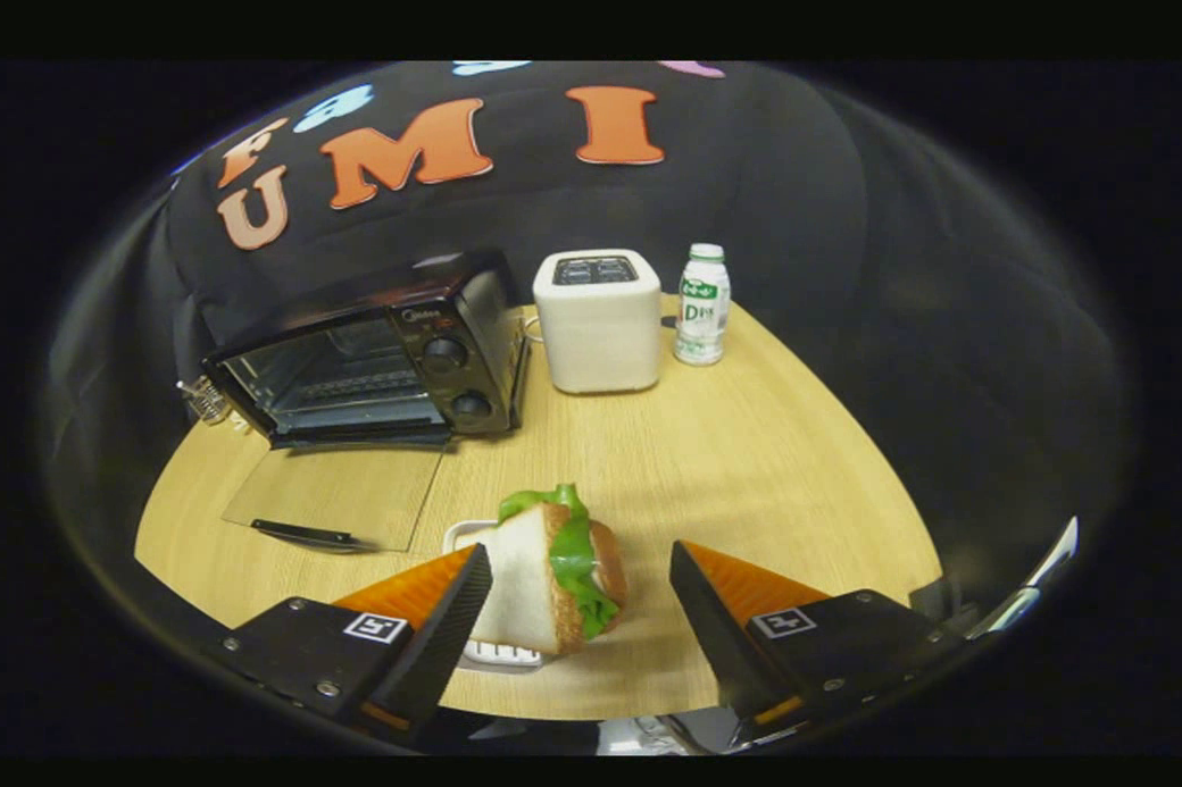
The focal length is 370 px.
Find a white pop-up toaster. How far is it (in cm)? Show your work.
Pixel: (599, 321)
Edges: (540, 325), (661, 319)
Apparent size = sqrt((661 - 540)**2 + (325 - 319)**2) = 121 px
True size ~ 11.4 cm
Depth = focal length * true size / apparent size = 370 * 11.4 / 121 = 34.9 cm
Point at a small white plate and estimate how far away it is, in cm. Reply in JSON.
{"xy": [500, 652], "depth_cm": 21.9}
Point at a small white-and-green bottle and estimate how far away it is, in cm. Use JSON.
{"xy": [702, 304], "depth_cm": 37.3}
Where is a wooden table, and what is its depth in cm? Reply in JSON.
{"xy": [752, 477], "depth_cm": 30.8}
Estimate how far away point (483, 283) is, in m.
0.30
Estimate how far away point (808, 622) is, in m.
0.07
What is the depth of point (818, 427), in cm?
33.7
